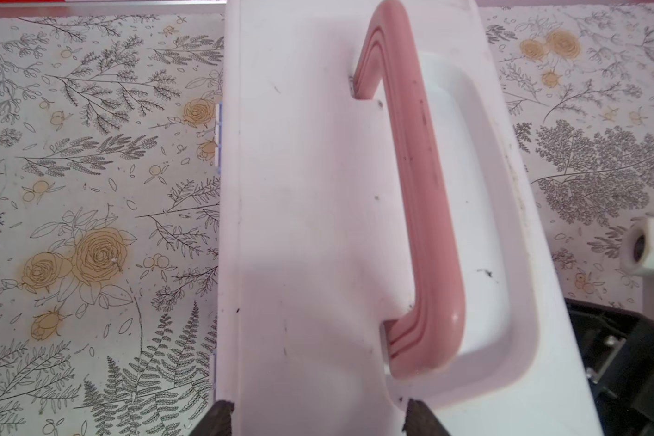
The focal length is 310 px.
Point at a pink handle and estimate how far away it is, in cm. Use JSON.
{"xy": [424, 337], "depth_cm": 8.4}
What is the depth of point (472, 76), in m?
0.15
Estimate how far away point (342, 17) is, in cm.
15.3
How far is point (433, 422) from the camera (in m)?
0.08
